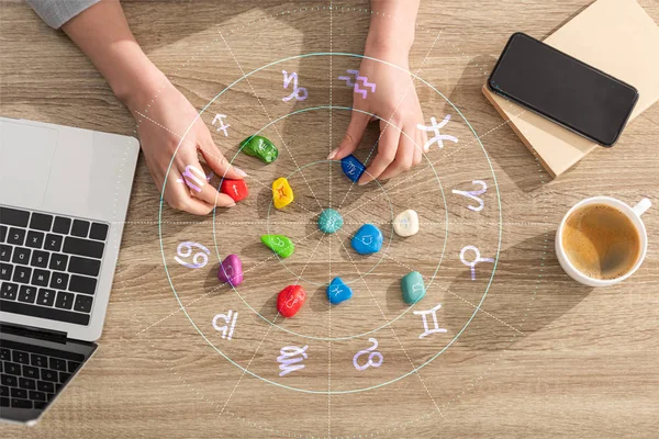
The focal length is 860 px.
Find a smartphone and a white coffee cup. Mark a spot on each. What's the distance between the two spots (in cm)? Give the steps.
Smartphone: at (562, 89), depth ≈ 87.7 cm
White coffee cup: at (624, 210), depth ≈ 84.5 cm
Difference across the image ≈ 13.5 cm
Depth difference = 87.7 - 84.5 = 3.2 cm
Straight-line distance = sqrt(difference across the image^2 + depth difference^2) = sqrt(13.5^2 + 3.2^2) = 13.9 cm
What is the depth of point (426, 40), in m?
0.90
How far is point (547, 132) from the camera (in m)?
0.88
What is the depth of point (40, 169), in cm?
88.4
